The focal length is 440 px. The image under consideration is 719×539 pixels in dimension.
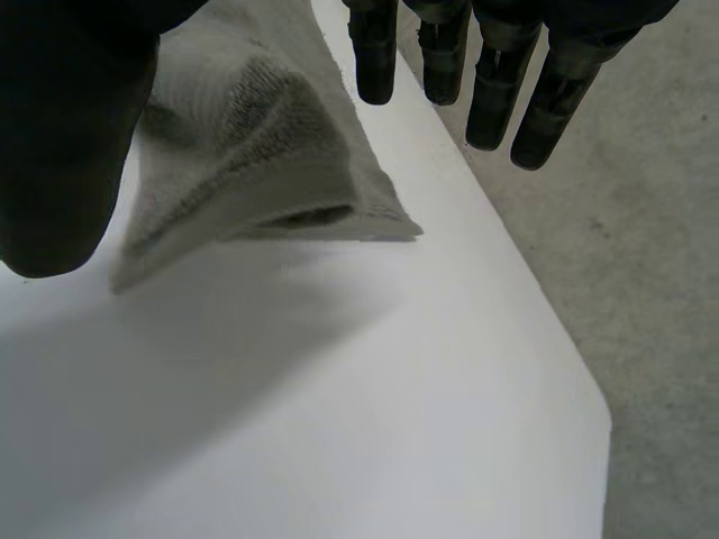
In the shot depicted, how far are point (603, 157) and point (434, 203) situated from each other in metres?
0.269

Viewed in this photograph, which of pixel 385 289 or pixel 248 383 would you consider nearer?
pixel 248 383

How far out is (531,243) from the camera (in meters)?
0.643

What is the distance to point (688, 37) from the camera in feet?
1.678

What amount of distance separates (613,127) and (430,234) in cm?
32.5

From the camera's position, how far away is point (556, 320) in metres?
0.629

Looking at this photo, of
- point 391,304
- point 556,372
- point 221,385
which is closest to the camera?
point 221,385

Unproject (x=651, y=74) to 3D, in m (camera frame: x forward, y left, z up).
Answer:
(0.536, -0.361, 0.234)

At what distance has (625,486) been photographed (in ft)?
2.068

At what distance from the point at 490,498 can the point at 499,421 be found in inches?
2.77

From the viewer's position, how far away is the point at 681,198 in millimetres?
540

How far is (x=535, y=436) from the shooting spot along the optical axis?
1.275 ft

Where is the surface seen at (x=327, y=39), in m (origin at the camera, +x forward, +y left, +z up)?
(0.473, 0.030, 0.243)

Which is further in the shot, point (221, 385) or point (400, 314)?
point (400, 314)

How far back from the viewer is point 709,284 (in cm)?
54.0

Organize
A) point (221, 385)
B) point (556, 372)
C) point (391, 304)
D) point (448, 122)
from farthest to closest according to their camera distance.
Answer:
point (448, 122) → point (556, 372) → point (391, 304) → point (221, 385)

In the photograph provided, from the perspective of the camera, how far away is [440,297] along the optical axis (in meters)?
0.380

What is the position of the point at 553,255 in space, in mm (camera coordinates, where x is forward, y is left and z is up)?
(630, -282, 15)

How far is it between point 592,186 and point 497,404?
1.234 ft

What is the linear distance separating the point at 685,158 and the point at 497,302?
30.6 cm

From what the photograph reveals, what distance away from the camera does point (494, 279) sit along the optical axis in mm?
508

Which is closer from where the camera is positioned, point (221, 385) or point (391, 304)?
point (221, 385)

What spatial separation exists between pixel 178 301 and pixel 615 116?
0.591m
